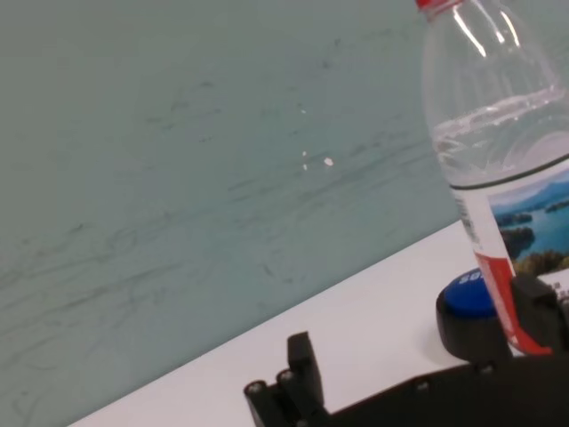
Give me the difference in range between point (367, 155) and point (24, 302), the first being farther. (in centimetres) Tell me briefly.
Around 9.2 centimeters, I think.
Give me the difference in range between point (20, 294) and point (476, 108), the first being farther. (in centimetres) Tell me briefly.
Around 23.9 centimeters, I think.
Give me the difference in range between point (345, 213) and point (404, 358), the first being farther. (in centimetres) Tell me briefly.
Around 19.1 centimeters, I think.
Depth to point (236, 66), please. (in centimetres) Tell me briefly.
Close to 51.9 centimeters.
